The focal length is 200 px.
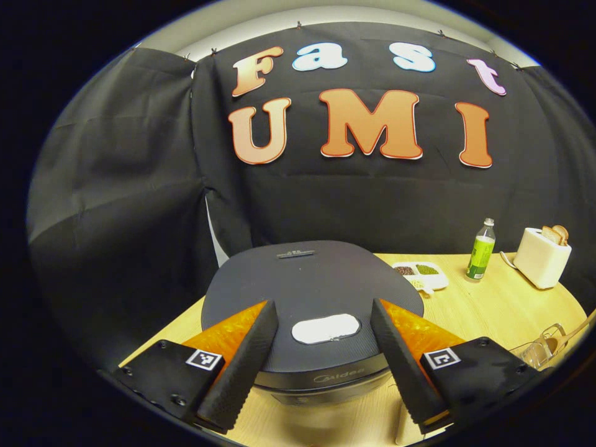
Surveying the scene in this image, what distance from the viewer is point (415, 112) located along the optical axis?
513mm

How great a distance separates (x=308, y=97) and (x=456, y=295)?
2.931ft

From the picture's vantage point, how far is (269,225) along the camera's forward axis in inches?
35.89

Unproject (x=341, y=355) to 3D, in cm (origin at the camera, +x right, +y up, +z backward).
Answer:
(2.7, -10.5, -10.8)

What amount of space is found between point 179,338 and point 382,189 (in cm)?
79.1

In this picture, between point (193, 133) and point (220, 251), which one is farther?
point (220, 251)

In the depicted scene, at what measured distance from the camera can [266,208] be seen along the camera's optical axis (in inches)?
34.67

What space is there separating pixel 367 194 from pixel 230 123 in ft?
2.438

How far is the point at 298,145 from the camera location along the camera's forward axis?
2.331 feet

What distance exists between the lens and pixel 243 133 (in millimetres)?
792

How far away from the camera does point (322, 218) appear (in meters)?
0.773

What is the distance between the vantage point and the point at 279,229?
889 mm

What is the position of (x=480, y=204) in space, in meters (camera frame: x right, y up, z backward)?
(0.696, 0.088, -0.517)

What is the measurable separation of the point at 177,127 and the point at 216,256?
2.747ft

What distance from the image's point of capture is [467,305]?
11.82 inches

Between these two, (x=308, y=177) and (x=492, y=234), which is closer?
(x=492, y=234)

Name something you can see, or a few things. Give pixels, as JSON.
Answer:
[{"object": "dark round rice cooker", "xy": [311, 298]}]

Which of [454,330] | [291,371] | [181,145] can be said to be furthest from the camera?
[181,145]
